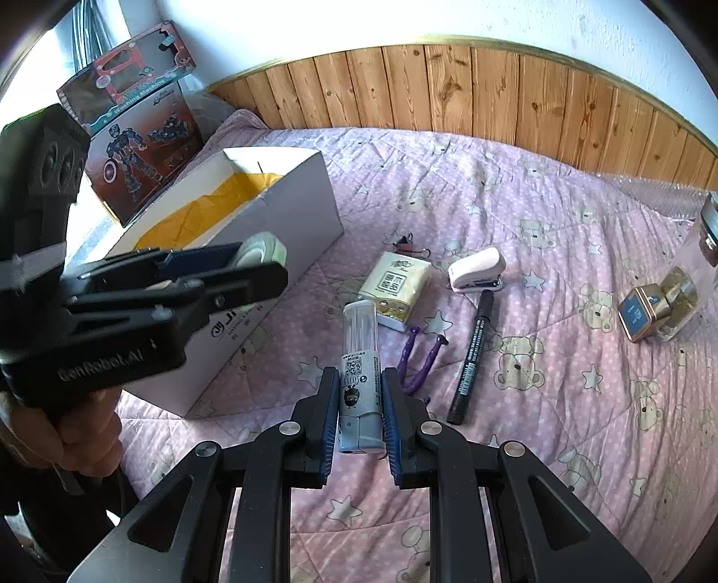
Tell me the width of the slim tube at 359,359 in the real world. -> 0.017 metres
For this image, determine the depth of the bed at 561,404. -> 0.183 metres
